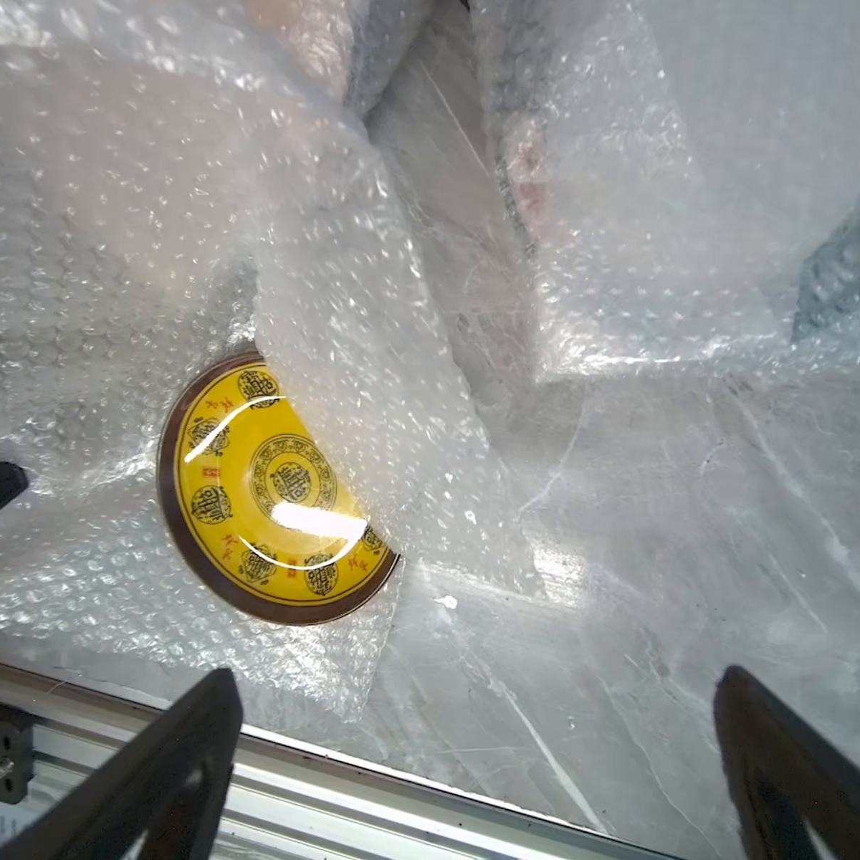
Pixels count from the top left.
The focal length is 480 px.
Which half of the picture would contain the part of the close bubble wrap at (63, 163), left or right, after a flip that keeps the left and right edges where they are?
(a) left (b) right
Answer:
a
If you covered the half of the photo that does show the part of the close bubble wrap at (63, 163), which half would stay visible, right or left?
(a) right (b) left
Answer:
a
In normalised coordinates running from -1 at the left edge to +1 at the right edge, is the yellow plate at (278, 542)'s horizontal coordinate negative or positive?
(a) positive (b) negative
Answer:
b
